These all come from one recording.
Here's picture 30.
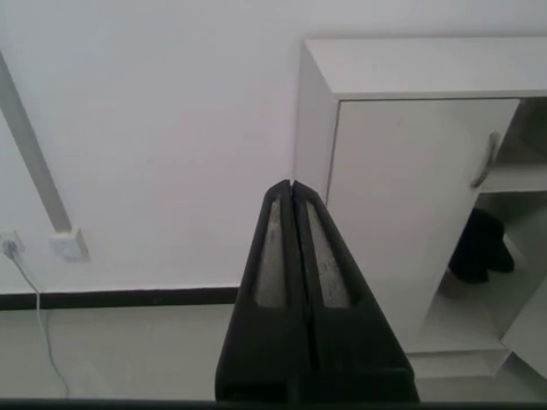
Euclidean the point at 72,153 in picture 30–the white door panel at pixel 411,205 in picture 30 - 683 mm
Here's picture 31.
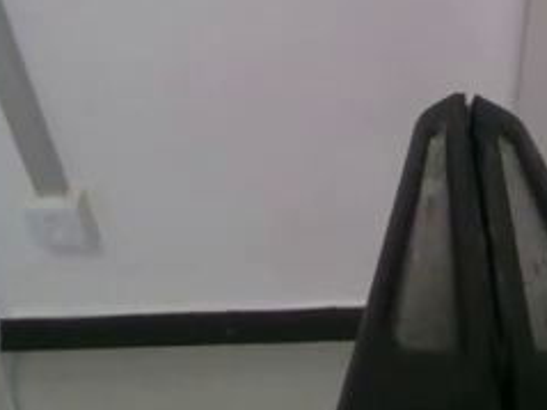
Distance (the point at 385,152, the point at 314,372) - 369 mm
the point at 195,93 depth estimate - 868 mm
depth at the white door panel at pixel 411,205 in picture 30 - 586 mm
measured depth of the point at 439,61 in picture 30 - 573 mm
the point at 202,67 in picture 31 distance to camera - 846 mm
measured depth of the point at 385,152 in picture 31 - 900 mm
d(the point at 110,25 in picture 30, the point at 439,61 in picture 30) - 549 mm
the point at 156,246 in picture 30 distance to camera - 960 mm
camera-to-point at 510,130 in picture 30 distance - 839 mm
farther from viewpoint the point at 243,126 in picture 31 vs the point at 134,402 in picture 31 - the point at 134,402 in picture 31
